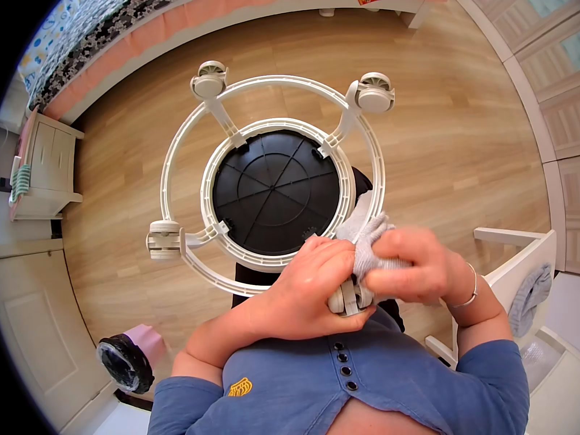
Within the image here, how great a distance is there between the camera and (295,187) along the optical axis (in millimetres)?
336

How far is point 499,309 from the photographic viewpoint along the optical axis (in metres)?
0.191

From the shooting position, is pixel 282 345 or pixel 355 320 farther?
pixel 282 345

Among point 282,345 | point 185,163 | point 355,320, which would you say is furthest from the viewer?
point 185,163

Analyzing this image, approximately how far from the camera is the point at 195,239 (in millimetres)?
300

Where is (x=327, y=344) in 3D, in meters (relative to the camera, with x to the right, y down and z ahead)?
(0.036, 0.135, 0.206)

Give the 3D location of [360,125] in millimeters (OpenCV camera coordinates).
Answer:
(84, -114, 247)

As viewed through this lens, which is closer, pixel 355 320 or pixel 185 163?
pixel 355 320

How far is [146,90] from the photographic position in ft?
3.246

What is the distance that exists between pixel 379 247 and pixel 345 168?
0.634ft

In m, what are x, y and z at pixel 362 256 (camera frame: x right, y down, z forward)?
(0.055, 0.030, 0.164)

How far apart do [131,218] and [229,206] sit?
0.821 metres

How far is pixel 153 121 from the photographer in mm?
868

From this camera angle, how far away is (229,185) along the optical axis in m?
0.350

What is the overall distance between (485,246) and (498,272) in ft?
2.165

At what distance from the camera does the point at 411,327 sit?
87.0 centimetres

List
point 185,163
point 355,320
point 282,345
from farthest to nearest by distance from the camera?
point 185,163 > point 282,345 > point 355,320

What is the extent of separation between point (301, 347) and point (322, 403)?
0.248ft

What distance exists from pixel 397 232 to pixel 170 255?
0.679 feet

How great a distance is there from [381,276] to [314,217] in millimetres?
193

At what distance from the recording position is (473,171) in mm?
785

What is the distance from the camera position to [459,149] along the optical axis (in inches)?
31.28
